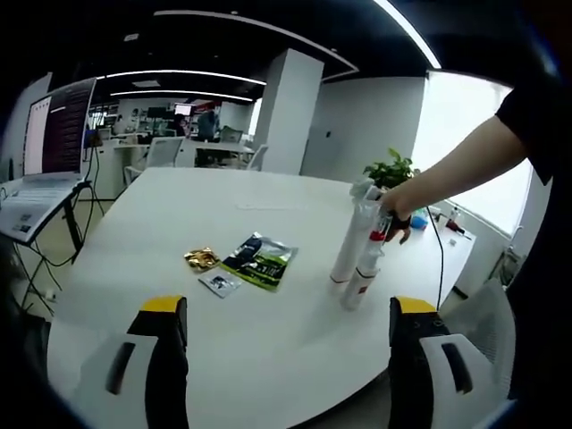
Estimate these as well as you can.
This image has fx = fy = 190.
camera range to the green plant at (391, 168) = 97.2 centimeters
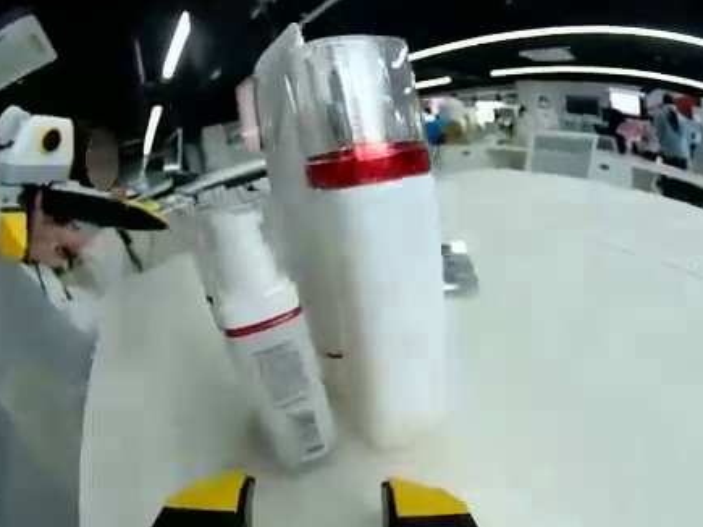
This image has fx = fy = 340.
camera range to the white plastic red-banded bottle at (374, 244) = 10.8 centimeters
